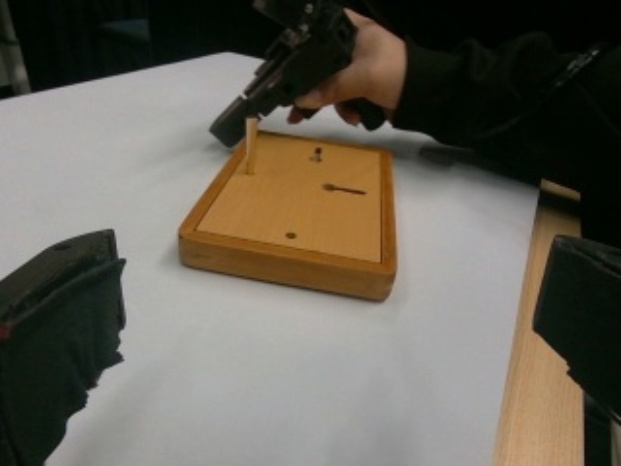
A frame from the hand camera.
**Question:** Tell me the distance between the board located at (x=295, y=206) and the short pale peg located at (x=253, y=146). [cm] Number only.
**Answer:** 6.5

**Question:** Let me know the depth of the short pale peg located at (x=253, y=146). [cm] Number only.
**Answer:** 30.5

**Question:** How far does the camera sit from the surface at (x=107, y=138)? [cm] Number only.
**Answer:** 36.8

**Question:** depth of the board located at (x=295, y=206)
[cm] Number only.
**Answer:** 27.4

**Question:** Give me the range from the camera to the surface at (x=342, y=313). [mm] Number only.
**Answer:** 221

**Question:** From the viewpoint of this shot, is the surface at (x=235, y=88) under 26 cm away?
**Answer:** No

